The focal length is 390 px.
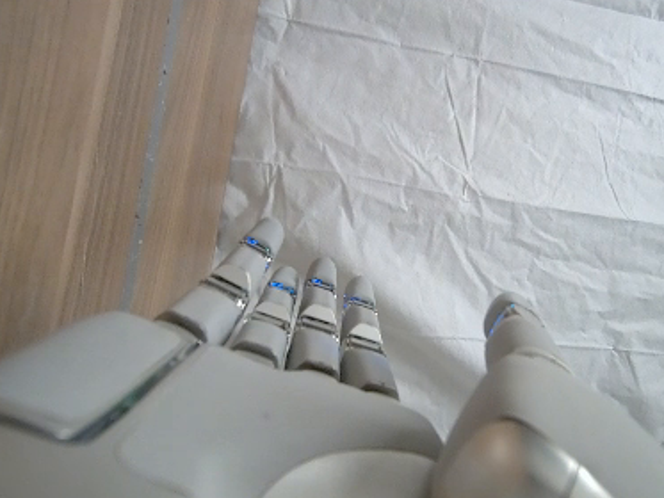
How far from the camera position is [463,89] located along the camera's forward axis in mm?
604

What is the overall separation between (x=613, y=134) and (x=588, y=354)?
1.126 feet

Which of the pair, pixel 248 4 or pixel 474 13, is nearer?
pixel 248 4

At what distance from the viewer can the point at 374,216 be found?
577 millimetres

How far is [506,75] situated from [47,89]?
598mm

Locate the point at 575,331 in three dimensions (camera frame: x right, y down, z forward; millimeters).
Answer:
(413, 130, 614)

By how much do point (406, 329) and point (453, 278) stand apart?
0.105m

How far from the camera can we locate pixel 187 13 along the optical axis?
1.177 ft

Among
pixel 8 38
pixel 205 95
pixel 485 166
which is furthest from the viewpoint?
pixel 485 166

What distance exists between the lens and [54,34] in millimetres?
208

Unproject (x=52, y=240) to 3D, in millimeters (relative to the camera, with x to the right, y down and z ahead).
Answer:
(-146, -3, 230)

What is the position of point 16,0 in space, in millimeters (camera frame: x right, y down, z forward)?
(-126, -92, 184)

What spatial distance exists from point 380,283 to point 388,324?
60 mm

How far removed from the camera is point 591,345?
617 millimetres

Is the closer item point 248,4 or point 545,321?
point 248,4

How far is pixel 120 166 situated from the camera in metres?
0.290

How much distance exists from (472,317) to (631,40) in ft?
1.630

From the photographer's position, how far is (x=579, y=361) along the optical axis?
0.614 meters

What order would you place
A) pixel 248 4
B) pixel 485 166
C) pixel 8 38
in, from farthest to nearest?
pixel 485 166 → pixel 248 4 → pixel 8 38

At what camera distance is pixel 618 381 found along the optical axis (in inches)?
24.29

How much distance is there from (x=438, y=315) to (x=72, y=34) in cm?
50.0

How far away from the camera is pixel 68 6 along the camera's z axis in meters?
0.215

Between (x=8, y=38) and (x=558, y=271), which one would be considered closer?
(x=8, y=38)
